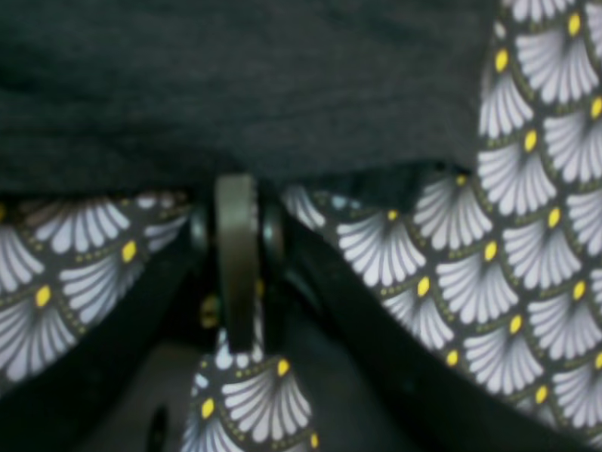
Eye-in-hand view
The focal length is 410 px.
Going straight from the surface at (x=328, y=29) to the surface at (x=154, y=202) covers 7 cm.
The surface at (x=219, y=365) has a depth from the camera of 13 cm.
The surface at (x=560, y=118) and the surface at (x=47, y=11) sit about 17 cm from each other.
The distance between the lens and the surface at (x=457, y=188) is 15 cm.
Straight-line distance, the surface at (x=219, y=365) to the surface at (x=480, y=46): 13 cm.
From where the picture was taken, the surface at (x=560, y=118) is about 16 cm away.
